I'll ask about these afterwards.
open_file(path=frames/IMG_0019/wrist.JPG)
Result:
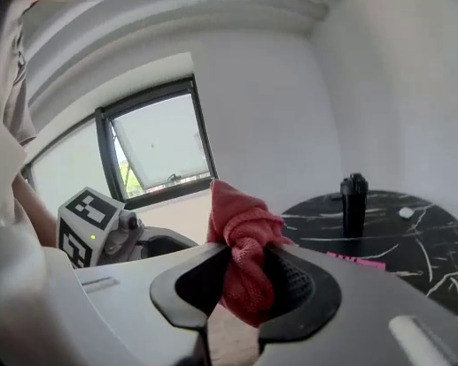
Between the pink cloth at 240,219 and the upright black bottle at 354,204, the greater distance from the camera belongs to the upright black bottle.
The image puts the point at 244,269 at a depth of 0.080 m.
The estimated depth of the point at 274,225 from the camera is 0.101 m.
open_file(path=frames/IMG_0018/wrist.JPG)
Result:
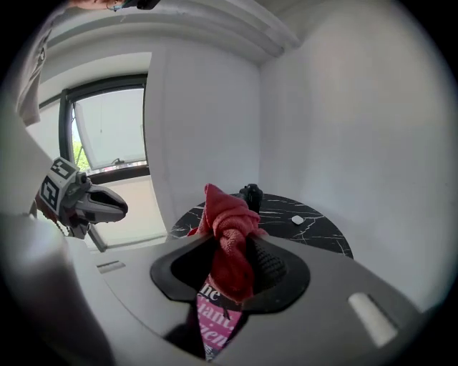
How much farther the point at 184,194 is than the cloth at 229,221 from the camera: 0.746 m.
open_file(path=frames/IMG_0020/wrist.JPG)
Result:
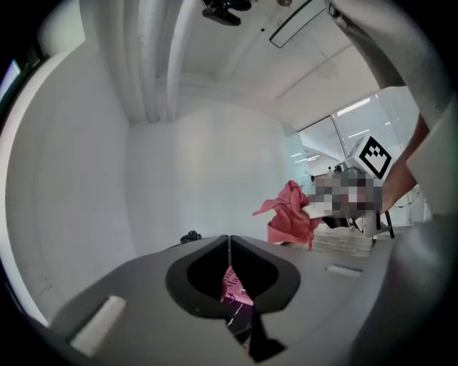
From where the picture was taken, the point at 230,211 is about 1.305 m away.
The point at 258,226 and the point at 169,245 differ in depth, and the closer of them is the point at 169,245.
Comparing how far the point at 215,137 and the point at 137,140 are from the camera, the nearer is the point at 137,140.
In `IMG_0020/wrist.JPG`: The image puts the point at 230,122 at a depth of 1.583 m.
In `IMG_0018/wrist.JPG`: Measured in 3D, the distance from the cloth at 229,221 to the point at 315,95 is 1.080 m.
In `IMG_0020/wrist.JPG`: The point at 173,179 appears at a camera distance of 1.110 m.
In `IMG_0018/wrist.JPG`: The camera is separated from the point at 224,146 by 0.958 m.
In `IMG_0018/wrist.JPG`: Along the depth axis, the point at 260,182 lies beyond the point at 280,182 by 0.243 m.
